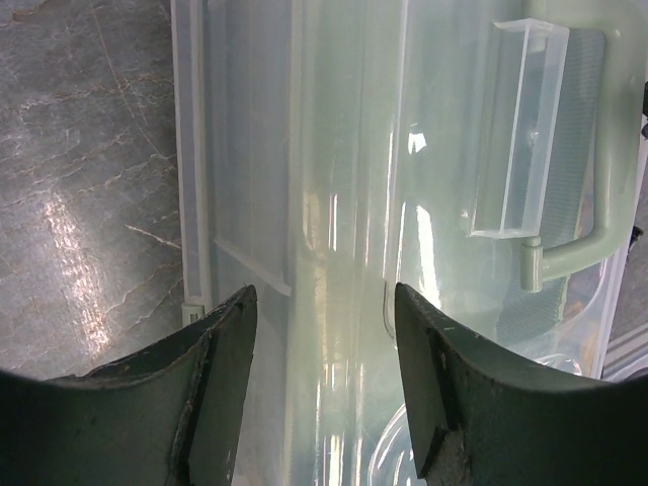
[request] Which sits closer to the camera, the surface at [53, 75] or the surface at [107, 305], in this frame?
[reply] surface at [53, 75]
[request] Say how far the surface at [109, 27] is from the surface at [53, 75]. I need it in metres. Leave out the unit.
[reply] 0.048
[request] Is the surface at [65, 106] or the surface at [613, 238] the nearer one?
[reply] surface at [613, 238]
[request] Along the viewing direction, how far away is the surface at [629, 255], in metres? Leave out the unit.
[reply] 0.600
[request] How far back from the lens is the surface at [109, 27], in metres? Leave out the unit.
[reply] 0.261
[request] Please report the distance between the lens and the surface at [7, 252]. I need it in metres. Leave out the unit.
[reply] 0.263
